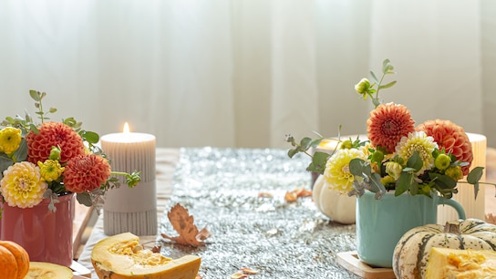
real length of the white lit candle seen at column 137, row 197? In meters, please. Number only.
0.141
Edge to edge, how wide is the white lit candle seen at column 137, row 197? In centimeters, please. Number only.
6.1
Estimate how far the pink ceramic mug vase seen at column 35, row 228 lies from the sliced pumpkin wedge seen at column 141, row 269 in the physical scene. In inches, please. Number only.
6.0
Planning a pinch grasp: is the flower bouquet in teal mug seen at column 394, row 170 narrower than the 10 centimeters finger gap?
nope
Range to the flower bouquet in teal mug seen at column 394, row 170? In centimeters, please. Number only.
127.4
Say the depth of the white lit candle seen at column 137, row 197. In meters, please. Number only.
1.505
